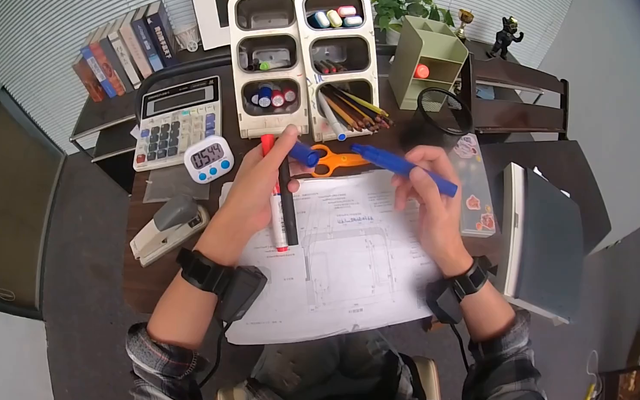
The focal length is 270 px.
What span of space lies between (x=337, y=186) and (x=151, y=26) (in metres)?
0.796

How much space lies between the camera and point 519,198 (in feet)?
1.483

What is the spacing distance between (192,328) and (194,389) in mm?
88

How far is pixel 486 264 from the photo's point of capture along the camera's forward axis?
0.280 metres

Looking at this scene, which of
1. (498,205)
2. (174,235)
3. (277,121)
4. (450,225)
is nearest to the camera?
(450,225)

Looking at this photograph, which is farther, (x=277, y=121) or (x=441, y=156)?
(x=277, y=121)

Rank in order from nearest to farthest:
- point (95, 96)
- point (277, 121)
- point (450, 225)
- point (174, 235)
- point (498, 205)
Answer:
1. point (450, 225)
2. point (174, 235)
3. point (277, 121)
4. point (498, 205)
5. point (95, 96)

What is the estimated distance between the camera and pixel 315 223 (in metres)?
0.334

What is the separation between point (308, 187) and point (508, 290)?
41.0 cm

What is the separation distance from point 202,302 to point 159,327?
2.38 inches

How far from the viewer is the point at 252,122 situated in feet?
1.210

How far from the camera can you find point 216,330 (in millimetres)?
281

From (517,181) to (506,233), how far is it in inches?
5.30

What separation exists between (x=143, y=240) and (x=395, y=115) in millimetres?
443

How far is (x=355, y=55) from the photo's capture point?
15.70 inches

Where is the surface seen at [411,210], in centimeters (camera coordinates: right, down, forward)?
(12.5, 1.3, 34.6)

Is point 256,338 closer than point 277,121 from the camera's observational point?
Yes

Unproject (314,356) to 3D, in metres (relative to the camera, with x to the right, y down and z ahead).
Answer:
(-0.003, 0.267, 0.397)

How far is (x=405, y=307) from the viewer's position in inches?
11.95

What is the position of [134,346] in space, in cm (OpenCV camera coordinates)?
(-19.7, 16.3, 20.3)

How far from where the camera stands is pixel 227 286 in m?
0.262

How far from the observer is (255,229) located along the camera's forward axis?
11.26 inches

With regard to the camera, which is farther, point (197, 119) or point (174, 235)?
point (197, 119)
